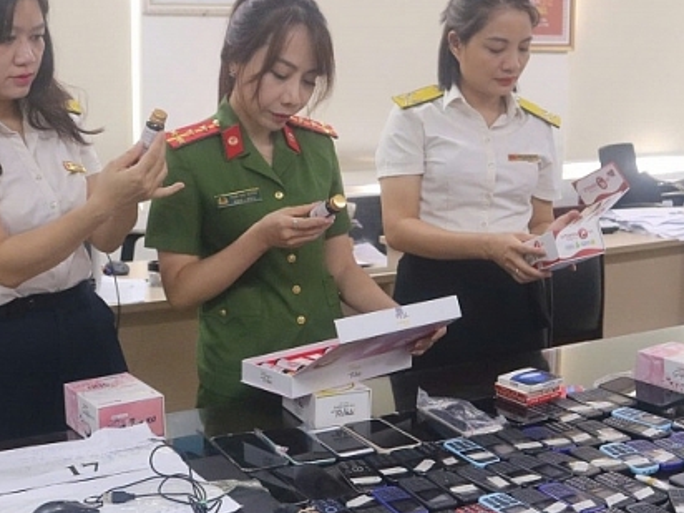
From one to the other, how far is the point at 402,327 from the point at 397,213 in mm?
753

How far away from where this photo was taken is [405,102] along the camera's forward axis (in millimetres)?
2156

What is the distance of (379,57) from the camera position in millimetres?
4941

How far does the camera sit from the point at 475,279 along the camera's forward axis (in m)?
2.16

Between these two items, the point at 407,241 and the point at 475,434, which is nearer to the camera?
the point at 475,434

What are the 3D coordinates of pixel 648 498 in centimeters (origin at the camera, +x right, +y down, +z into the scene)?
(36, 28, 119)

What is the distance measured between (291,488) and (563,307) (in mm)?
1488

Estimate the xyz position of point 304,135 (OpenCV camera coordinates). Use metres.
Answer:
(-0.07, -0.22, 1.84)

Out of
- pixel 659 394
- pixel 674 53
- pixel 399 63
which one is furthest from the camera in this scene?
pixel 674 53

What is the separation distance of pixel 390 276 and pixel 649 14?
11.8 ft

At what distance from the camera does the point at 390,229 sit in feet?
7.00

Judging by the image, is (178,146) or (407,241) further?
(407,241)

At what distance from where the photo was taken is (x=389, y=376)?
5.52 feet

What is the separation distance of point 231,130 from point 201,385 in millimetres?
439

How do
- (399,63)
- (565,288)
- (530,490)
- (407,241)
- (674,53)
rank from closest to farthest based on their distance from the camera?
1. (530,490)
2. (407,241)
3. (565,288)
4. (399,63)
5. (674,53)

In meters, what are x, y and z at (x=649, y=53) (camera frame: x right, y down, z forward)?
(1.73, -1.14, 5.82)

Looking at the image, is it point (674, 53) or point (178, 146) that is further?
point (674, 53)

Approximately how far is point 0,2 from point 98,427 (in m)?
0.66

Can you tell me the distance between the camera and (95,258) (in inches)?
76.4

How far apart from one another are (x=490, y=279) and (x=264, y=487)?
106cm

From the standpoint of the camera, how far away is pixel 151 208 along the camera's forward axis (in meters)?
1.69

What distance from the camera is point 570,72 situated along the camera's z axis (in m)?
5.57

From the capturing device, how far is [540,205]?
7.49ft
